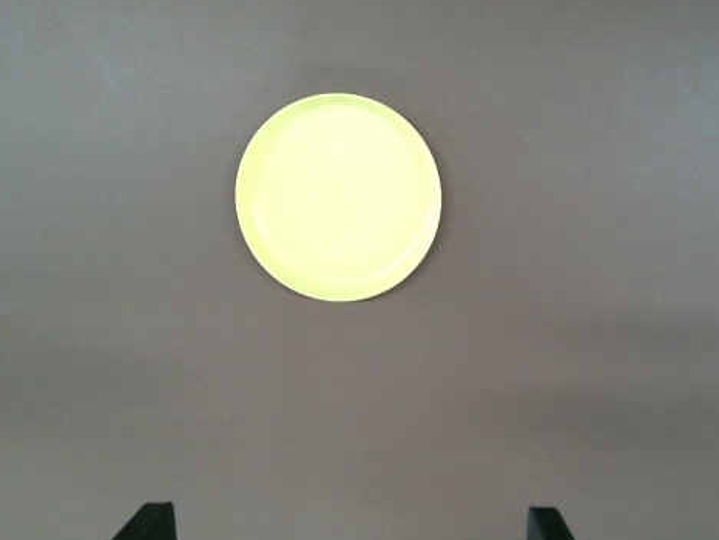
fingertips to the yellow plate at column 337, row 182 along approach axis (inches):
15.9
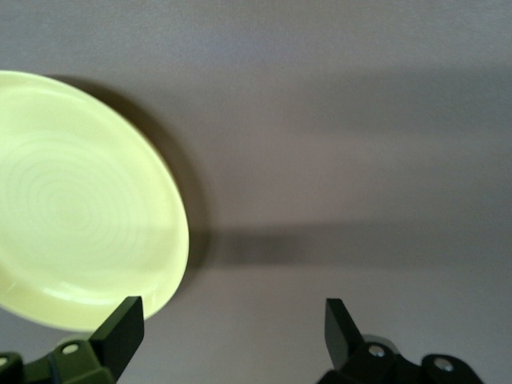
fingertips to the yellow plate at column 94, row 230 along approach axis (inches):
2.2
